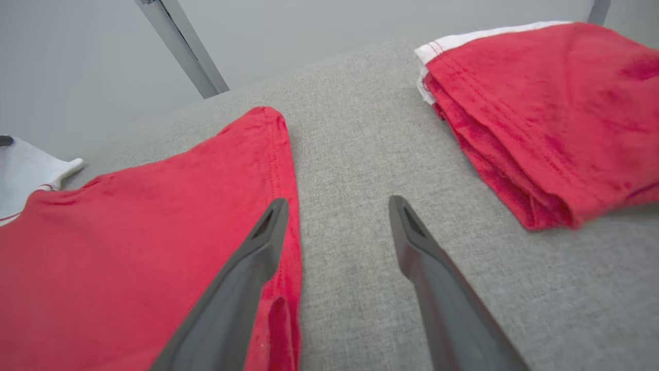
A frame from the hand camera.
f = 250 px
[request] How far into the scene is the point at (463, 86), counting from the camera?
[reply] 17.1 cm
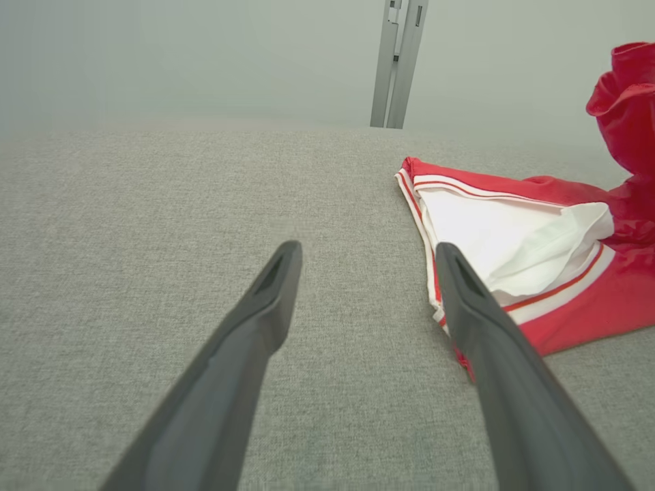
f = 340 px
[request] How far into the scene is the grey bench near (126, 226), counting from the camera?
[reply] 25.7 cm
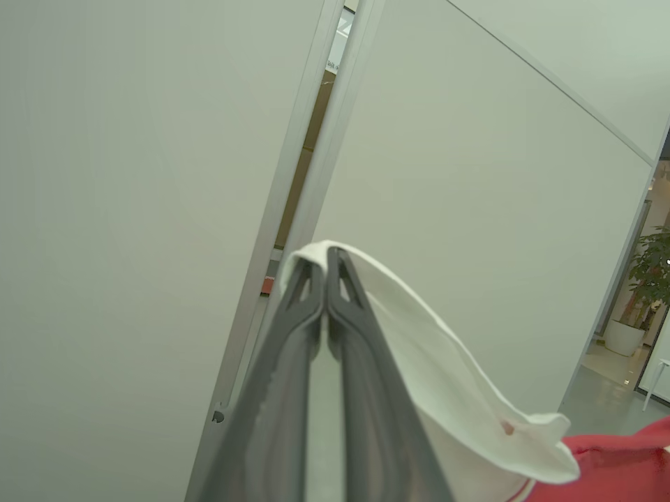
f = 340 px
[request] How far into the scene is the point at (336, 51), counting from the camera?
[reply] 49.6 cm
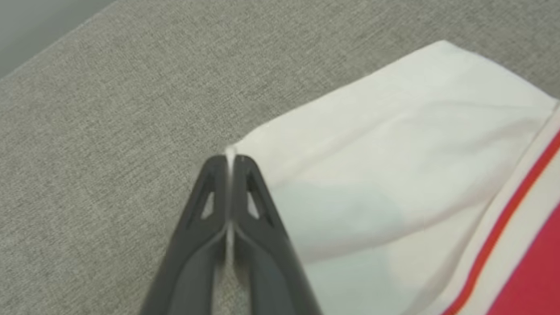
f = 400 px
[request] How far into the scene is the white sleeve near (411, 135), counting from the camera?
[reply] 16.6 cm
